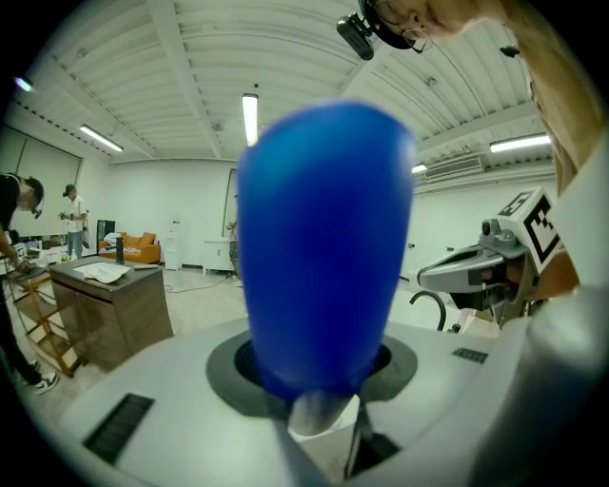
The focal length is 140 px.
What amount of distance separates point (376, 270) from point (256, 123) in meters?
2.30

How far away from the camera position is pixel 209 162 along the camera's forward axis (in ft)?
9.14

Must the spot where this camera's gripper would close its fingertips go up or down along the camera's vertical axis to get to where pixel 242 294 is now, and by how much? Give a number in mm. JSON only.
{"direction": "down", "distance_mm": 779}

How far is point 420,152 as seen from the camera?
6.056ft

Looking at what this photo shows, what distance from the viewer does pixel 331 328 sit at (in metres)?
0.05

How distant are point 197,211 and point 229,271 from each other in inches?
62.00

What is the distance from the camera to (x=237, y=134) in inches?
85.34

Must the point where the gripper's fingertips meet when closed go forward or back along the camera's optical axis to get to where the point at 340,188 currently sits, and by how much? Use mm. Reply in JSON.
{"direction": "back", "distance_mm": 67}

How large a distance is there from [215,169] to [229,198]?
0.79 m

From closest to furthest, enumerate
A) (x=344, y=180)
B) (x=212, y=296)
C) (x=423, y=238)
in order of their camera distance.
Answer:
(x=344, y=180) < (x=212, y=296) < (x=423, y=238)

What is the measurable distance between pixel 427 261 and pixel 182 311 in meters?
4.81

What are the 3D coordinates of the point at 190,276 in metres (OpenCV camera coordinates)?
(-2.301, 0.692, 2.342)

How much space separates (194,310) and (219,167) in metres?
3.09

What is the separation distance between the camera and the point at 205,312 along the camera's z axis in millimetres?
1393

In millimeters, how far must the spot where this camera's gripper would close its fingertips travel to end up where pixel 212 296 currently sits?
2331

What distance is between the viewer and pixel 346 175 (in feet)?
0.14

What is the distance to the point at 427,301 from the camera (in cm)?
103.1

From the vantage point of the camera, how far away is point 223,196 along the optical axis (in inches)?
117.43

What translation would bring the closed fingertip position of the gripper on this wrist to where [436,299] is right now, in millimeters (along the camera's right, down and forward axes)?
(520, 185, 339)

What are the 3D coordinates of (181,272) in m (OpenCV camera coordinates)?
(-2.657, 0.659, 2.424)

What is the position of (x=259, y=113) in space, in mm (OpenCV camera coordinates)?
(-727, -1932, 1686)

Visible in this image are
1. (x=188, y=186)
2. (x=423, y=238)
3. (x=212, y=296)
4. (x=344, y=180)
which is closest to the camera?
(x=344, y=180)

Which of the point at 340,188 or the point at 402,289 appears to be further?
the point at 402,289

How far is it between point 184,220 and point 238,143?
2087mm

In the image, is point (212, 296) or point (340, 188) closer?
point (340, 188)

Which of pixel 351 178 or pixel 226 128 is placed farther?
pixel 226 128

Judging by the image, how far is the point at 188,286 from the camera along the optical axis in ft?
6.30
